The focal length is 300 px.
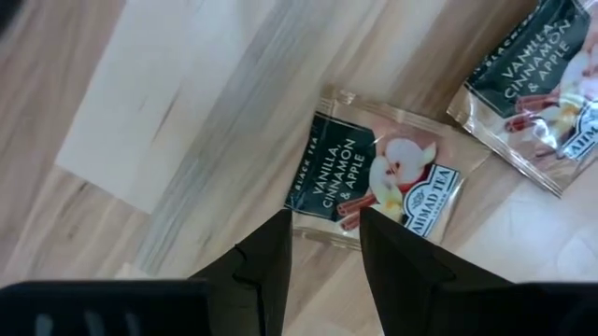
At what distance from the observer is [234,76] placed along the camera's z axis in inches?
4.55

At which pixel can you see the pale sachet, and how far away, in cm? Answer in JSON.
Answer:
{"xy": [374, 177], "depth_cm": 13.1}

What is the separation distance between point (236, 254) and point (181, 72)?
7.7cm

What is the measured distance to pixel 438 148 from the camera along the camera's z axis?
12.9 centimetres

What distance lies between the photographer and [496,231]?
5.69 inches

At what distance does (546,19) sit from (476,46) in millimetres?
24

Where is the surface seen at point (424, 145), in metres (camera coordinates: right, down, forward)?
(0.053, -0.011, 0.128)

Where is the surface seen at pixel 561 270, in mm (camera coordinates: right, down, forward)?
(134, 52, 154)

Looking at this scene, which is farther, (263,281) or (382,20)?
(382,20)

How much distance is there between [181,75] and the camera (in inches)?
4.49

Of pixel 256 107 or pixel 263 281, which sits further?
pixel 256 107

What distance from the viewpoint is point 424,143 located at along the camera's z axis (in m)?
0.128

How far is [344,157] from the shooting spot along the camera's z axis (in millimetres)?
127

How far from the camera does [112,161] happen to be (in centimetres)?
12.3

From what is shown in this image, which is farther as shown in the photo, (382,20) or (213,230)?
(213,230)

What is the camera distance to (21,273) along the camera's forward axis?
0.136 m

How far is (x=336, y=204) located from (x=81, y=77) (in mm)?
112
